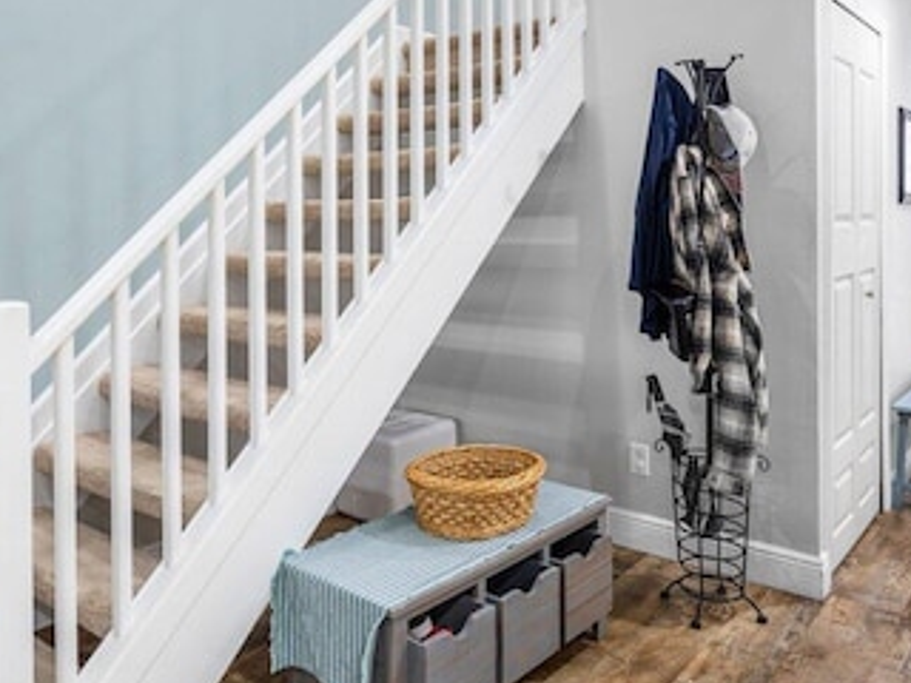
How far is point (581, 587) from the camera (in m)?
2.604
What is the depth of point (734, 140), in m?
2.928
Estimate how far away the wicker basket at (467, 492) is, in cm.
238.7
